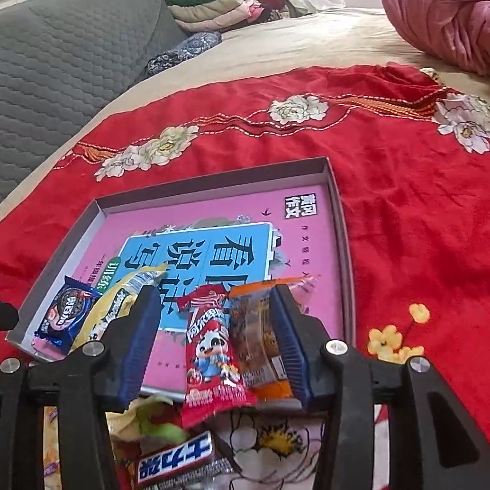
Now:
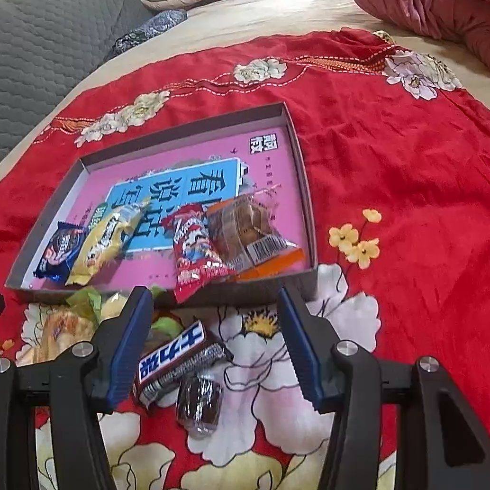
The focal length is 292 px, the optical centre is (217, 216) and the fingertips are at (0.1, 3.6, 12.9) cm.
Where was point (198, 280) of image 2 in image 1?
[209, 404]
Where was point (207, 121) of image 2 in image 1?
[238, 172]
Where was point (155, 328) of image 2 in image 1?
[157, 436]
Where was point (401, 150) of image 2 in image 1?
[457, 227]
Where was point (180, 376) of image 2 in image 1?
[182, 485]
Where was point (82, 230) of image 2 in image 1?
[89, 293]
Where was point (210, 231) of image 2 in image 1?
[232, 323]
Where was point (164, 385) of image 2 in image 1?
out of view
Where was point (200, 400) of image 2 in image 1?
out of view
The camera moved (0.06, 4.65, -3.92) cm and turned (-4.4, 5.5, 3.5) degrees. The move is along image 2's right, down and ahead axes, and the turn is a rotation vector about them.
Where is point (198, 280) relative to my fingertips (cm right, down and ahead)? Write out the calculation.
Match in image 1: (209, 404)
Lens distortion: too large to triangulate
Depth ≈ 16.8 cm
Right of the camera = (x − centre x) × depth ÷ focal length = (198 − 217) × 16.8 ÷ 292 = -1.1 cm
Down from the camera = (y − centre y) × depth ÷ focal length = (280 − 216) × 16.8 ÷ 292 = 3.7 cm
Offset = (right, down, depth) − fingertips = (-1.1, 3.7, 16.8) − (0.1, 3.6, 12.9) = (-1.2, 0.1, 3.9) cm
Between the fingers? no
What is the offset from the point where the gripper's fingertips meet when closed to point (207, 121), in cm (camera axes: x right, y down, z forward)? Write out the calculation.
Match in image 1: (238, 172)
Lens distortion: too large to triangulate
Depth ≈ 33.8 cm
Right of the camera ≈ -1.2 cm
Down from the camera ≈ -11.5 cm
Offset = (right, down, depth) − fingertips = (-1.2, -11.5, 33.8) − (0.1, 3.6, 12.9) = (-1.3, -15.1, 20.9) cm
Between the fingers? no
